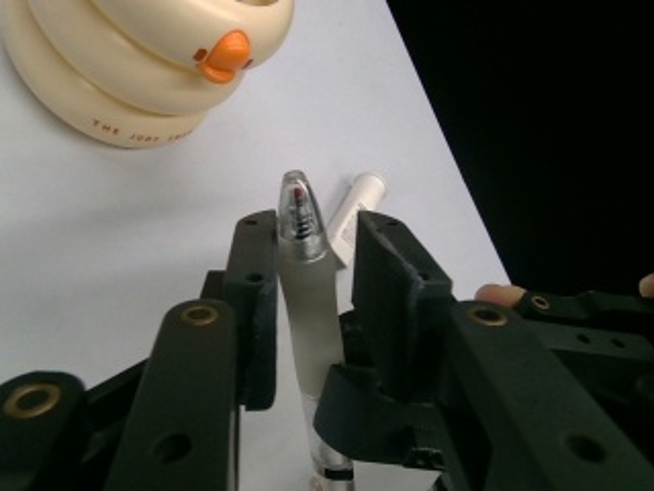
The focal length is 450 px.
is the surface at column 440, row 160 behind the surface at column 240, row 193 depth-wise
Write 1 for yes and 0 for no.
1
At what distance from the camera does the surface at column 193, row 152 appear, in centimeters? Digits only.
24.6
Are the camera and the surface at column 397, row 136 separated by more than 30cm? Write 1 for yes and 0 for no.
1
